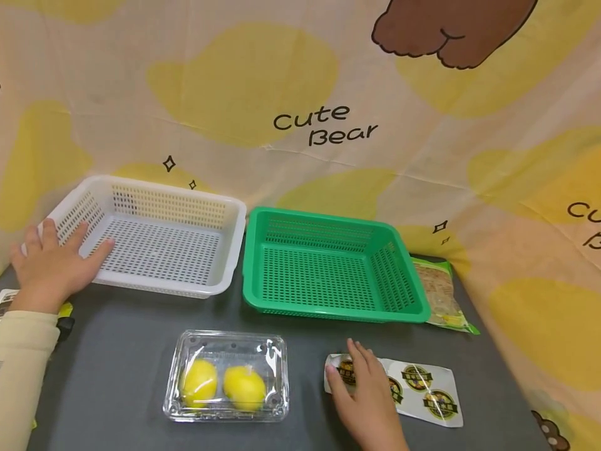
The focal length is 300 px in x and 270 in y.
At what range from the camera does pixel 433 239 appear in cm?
78.5

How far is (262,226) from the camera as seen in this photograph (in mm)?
687

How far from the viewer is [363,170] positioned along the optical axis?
623mm

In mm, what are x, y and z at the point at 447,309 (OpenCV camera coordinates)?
(319, 203, 683)

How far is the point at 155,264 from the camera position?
23.55 inches

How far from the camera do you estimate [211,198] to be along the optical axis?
2.165 ft

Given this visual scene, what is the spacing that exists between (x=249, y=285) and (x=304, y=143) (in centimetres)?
30.6

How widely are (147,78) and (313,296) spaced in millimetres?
553

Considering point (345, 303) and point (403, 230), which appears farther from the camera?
point (403, 230)

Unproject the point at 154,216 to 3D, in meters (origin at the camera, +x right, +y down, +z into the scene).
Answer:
(-0.352, -0.023, 0.680)

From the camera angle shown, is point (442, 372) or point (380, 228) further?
point (380, 228)

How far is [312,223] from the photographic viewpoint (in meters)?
0.705

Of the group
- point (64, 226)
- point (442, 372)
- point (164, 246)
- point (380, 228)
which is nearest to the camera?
point (64, 226)

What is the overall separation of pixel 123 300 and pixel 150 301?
0.157 ft

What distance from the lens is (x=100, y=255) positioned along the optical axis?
1.491 ft

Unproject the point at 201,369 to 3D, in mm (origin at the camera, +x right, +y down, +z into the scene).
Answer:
(-151, 244, 438)

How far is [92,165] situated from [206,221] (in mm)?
271

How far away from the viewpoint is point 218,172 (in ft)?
2.011

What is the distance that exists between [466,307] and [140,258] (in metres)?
0.767

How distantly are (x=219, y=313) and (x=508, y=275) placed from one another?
0.671 meters

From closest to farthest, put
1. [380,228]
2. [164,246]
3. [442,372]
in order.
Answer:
[442,372] → [164,246] → [380,228]

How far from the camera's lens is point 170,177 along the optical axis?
62.5cm
